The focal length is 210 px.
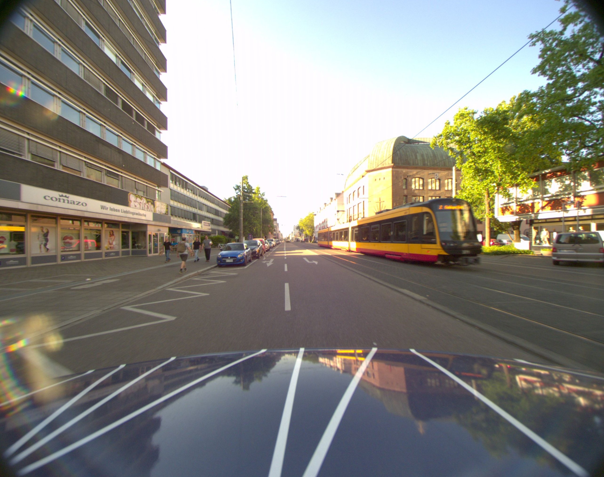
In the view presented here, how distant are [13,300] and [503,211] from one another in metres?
36.9

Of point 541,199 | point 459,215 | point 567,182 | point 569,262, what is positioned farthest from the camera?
point 541,199

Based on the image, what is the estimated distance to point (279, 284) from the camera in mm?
8031

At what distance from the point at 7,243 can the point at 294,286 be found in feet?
47.2

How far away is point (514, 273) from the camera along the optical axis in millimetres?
10018

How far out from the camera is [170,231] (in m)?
24.2

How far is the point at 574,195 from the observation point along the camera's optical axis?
1894cm

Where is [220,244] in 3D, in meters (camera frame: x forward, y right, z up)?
(33.22, -12.57, -0.94)

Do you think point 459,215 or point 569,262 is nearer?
point 459,215

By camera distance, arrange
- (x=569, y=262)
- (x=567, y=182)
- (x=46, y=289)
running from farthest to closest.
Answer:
(x=567, y=182)
(x=569, y=262)
(x=46, y=289)

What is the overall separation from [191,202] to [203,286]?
49573 millimetres

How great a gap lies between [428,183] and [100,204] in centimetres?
4971

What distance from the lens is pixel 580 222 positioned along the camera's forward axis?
20456 millimetres

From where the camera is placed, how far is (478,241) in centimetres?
863

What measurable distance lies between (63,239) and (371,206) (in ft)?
144

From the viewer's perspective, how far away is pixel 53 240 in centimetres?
1210

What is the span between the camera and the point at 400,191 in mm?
43065

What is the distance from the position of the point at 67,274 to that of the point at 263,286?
32.2ft

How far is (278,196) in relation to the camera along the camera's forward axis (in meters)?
33.5

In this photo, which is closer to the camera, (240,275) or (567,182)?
(240,275)

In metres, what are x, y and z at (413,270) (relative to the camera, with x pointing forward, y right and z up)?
(10.57, 5.51, -1.58)

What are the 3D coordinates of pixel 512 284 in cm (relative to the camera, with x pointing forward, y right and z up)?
(719, 707, -157)

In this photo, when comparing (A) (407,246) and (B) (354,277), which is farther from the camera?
(A) (407,246)
